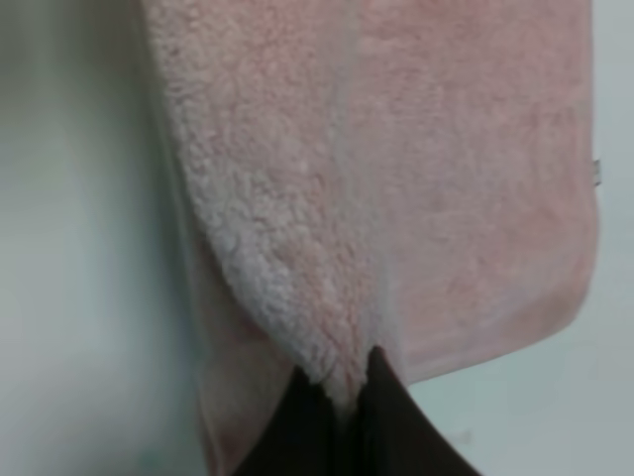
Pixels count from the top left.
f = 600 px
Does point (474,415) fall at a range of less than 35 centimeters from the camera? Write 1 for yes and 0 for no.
1

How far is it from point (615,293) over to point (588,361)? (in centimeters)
About 3.5 centimeters, straight-line.

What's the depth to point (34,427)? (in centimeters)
Approximately 22.8 centimeters.

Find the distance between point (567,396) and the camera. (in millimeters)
Somewhere near 99 millimeters.

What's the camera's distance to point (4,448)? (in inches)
Around 9.0 inches.

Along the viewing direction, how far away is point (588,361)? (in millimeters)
288 millimeters or so.

